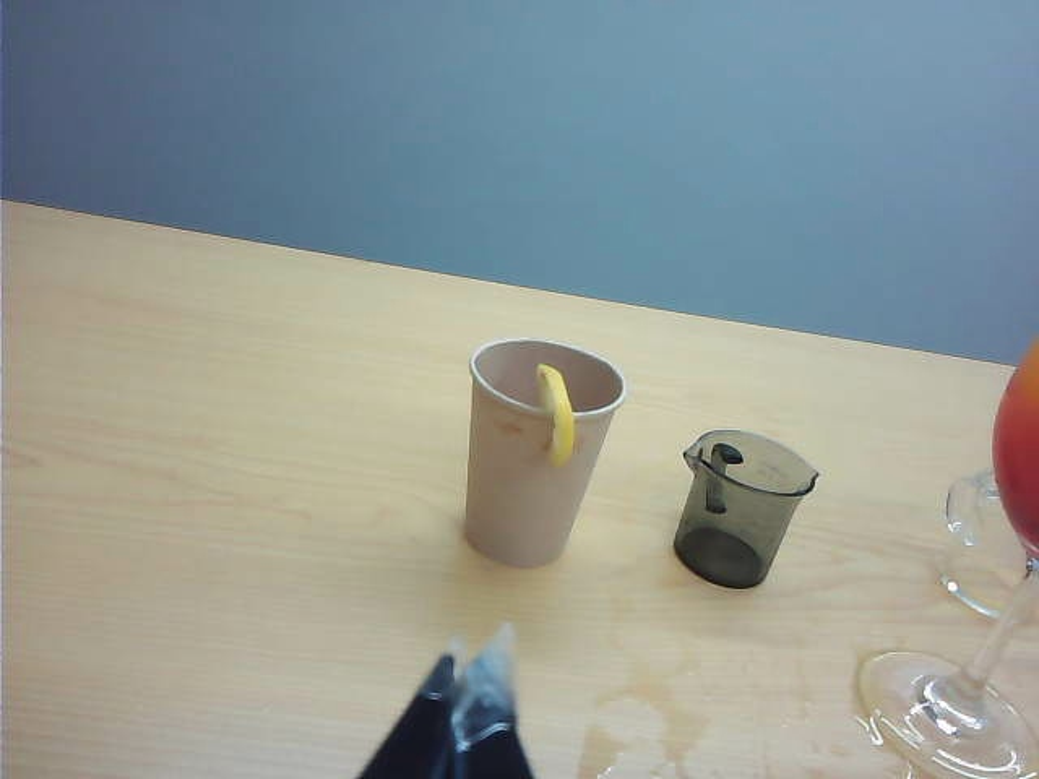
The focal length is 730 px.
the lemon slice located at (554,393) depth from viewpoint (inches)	11
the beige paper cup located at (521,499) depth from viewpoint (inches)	13
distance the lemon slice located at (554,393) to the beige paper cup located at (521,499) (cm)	7
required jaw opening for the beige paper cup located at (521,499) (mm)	60
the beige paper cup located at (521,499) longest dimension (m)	0.11
